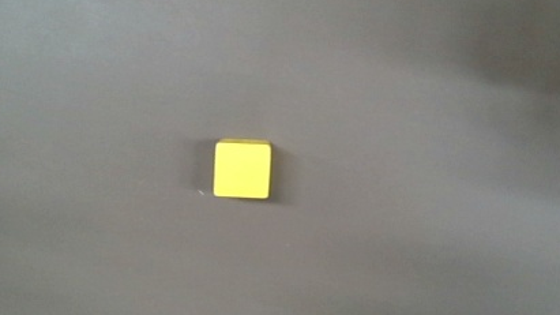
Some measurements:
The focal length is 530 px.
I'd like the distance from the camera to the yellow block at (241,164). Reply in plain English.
The camera sees the yellow block at (241,164) at a depth of 45.9 cm.
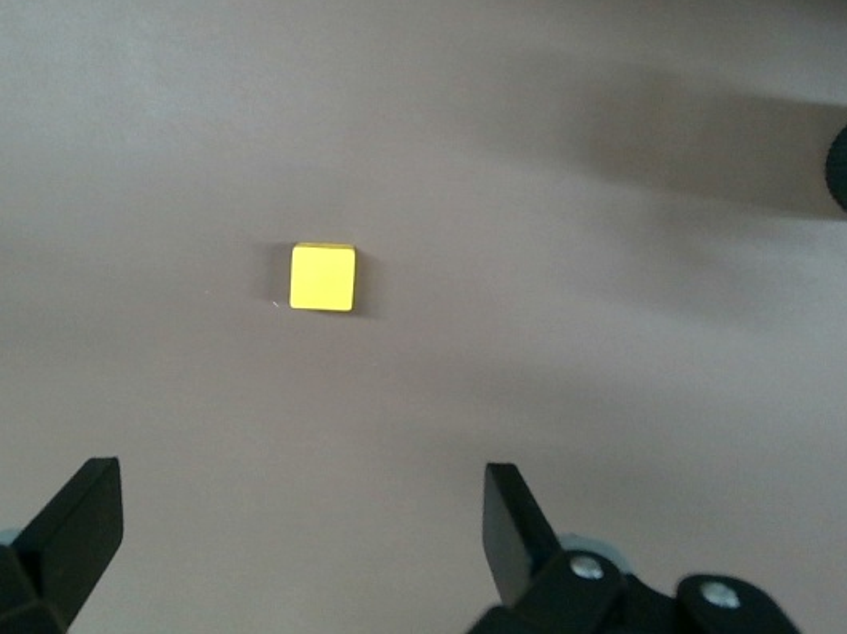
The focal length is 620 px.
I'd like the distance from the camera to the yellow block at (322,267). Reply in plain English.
The camera sees the yellow block at (322,267) at a depth of 47.1 cm.
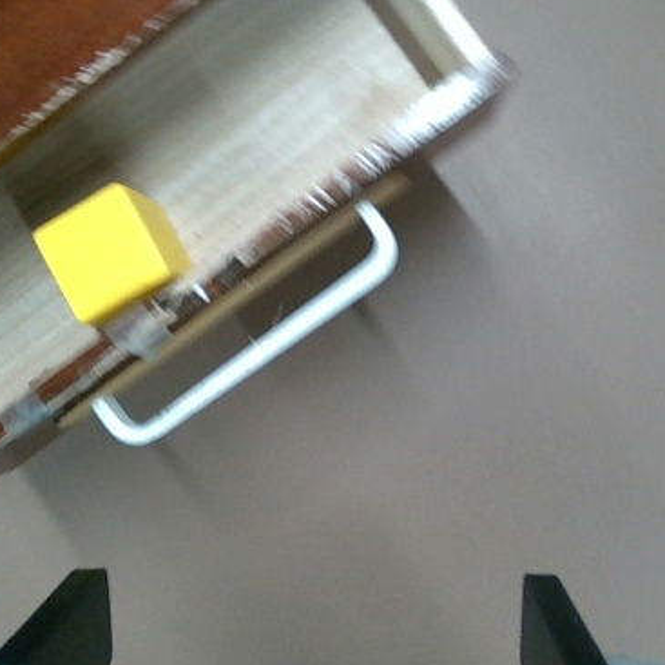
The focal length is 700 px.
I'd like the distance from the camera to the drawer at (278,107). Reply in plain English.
The camera sees the drawer at (278,107) at a depth of 35.7 cm.
